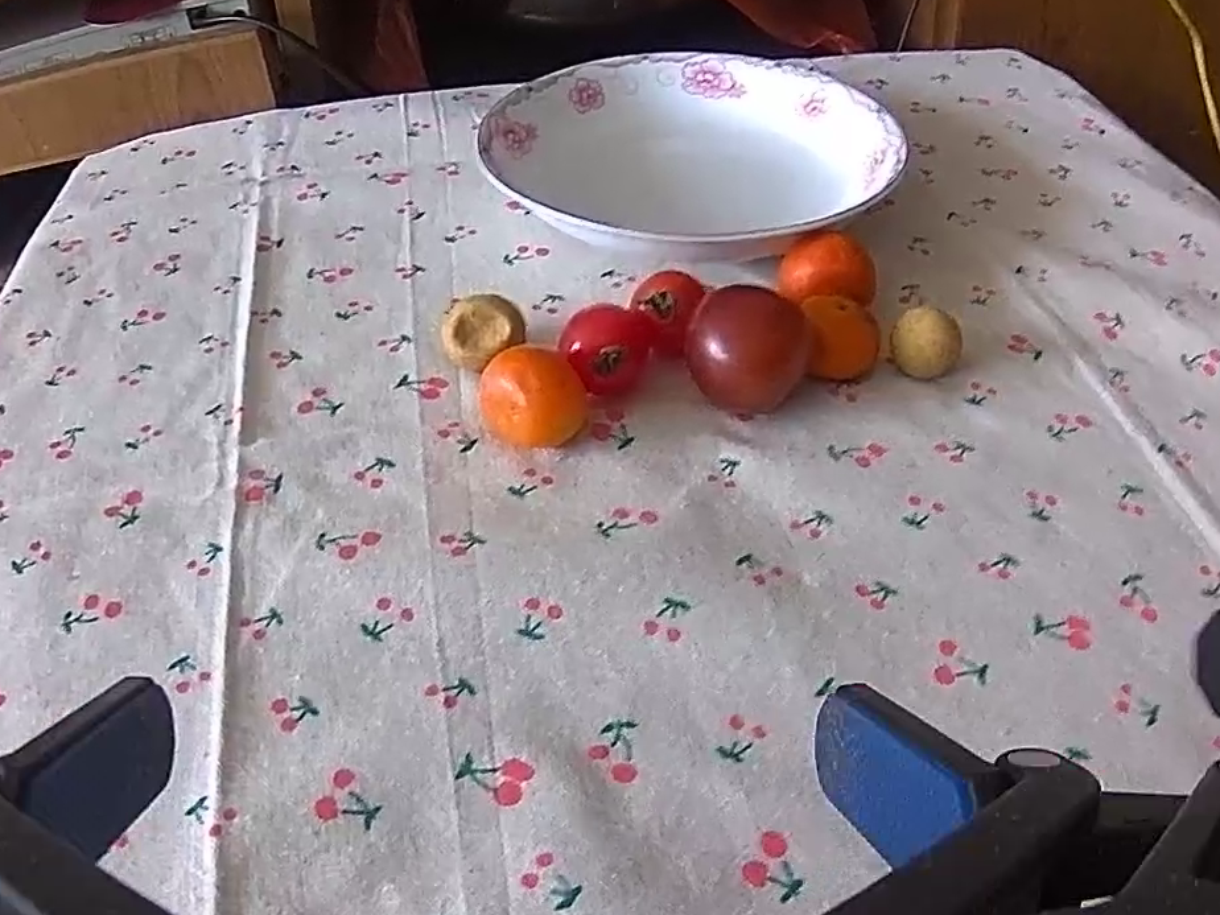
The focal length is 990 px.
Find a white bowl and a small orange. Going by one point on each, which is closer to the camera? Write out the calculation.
White bowl: pixel (691, 164), depth ≈ 42.0 cm
Small orange: pixel (837, 336), depth ≈ 30.6 cm
Comparison: 30.6 < 42.0
Closer: small orange
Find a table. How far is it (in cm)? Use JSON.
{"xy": [1148, 365], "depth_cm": 30.1}
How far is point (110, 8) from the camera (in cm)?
52.4
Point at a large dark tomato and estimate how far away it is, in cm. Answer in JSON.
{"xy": [747, 347], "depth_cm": 29.1}
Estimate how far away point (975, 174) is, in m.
0.41
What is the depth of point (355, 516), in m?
0.29
